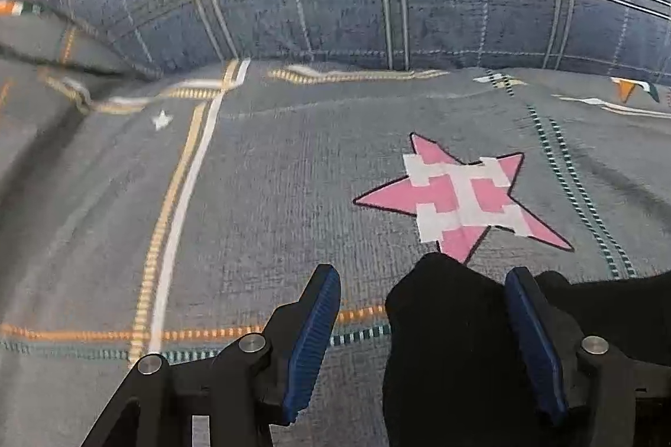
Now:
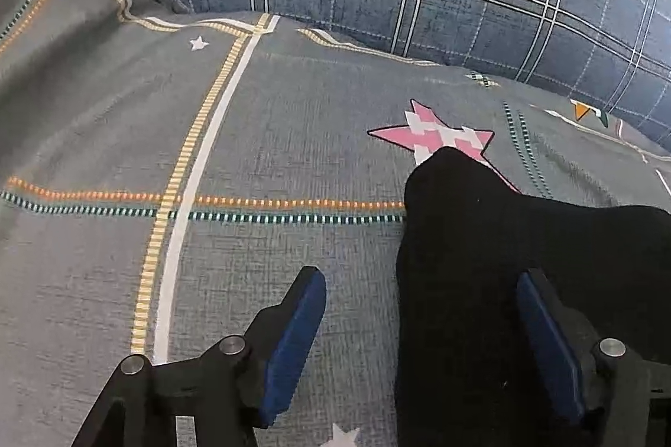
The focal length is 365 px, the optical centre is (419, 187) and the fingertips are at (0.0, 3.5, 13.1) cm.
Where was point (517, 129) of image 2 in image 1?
[552, 143]
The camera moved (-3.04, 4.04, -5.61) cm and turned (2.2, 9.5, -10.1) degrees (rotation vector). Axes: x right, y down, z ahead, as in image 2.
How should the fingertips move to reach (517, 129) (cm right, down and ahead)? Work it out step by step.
Match in image 1: (552, 143)
Lens distortion: small
With the camera's turn undone = (552, 143) rotated by (-2.2, -9.5, 10.1) degrees = (491, 176)
Parallax in y = 176 - 129 = 47 px
Pixels from centre = 176 - 187 = -11 px
Depth = (focal length · move down - pixels from centre · move ahead) / parallax = (365 · 4.04 - (-11) · (-5.61)) / 47 = (1474.6 - 61.71) / 47 = 1412.89 / 47 = 30.1 cm
Right of the camera ≈ 8.3 cm
Down from the camera ≈ -5.0 cm
Offset = (right, down, depth) - fingertips = (8.3, -5.0, 30.1) - (0.0, 3.5, 13.1) = (8.3, -8.5, 17.0) cm
Between the fingers? no
